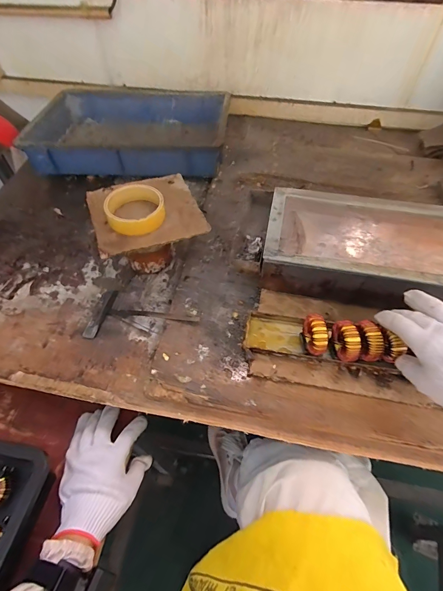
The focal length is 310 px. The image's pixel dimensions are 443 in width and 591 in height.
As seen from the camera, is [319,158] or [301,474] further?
[319,158]

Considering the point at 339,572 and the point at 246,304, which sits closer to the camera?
the point at 339,572

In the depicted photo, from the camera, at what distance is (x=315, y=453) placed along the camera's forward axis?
1.423 feet

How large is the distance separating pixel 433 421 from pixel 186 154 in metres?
0.615

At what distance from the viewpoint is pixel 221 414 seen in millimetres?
416

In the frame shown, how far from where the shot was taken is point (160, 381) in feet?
1.416

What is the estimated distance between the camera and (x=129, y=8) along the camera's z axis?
73.6 cm

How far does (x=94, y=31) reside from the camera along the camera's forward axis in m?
0.798

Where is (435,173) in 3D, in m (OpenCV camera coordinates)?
(0.471, -0.269, 0.693)

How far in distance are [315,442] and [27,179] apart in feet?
2.544

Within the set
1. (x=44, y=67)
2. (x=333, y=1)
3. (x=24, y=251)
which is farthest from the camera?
(x=44, y=67)

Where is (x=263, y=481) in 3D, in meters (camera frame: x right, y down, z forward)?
(0.059, 0.262, 0.444)

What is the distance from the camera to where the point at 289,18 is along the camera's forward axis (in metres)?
0.712

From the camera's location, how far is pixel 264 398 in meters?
0.413

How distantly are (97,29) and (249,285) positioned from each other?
79.4 cm

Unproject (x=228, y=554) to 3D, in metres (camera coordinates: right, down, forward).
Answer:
(0.009, 0.341, 0.415)

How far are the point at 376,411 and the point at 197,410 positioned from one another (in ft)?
0.765

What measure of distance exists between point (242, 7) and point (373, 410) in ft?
2.835

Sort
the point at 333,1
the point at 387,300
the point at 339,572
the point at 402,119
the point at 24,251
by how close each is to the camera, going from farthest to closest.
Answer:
1. the point at 402,119
2. the point at 333,1
3. the point at 24,251
4. the point at 387,300
5. the point at 339,572

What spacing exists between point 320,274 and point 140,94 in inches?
28.09

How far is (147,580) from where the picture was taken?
942 mm

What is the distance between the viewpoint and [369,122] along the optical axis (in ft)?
2.713

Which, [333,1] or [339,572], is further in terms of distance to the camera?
[333,1]
